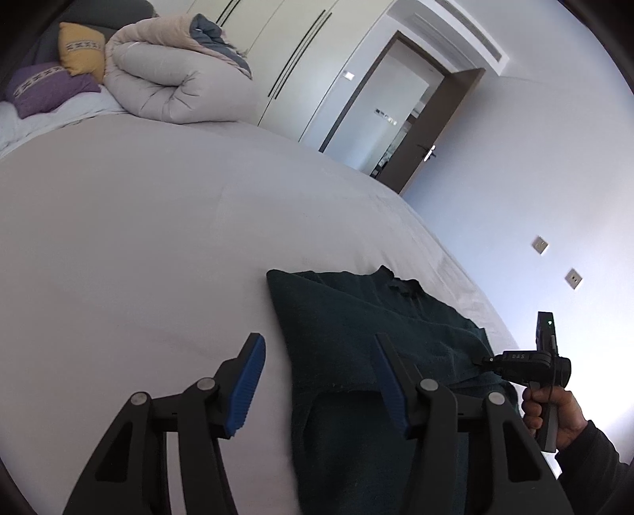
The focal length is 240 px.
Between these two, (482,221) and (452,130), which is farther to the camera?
(452,130)

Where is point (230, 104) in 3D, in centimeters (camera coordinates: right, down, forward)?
(-33.6, -65.6, 73.5)

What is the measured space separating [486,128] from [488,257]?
106.1cm

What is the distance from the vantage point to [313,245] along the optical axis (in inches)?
15.01

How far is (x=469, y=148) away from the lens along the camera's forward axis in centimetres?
144.1

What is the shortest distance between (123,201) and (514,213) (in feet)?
5.71

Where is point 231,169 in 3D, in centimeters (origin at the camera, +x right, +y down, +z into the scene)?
(-18.3, -22.1, 46.3)

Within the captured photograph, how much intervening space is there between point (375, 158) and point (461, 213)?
2083mm

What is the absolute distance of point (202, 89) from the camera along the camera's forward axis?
528 millimetres

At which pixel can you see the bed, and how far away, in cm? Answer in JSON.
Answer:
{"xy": [158, 237], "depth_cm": 22.7}

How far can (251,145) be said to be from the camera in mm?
698

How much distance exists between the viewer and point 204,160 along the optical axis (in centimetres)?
43.6

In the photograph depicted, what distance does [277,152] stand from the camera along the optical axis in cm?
77.0

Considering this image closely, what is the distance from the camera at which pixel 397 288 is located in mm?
385

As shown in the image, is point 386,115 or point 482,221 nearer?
point 482,221

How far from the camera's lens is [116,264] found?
0.565 feet

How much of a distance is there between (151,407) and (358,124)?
3.27 metres

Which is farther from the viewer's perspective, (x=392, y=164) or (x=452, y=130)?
(x=392, y=164)
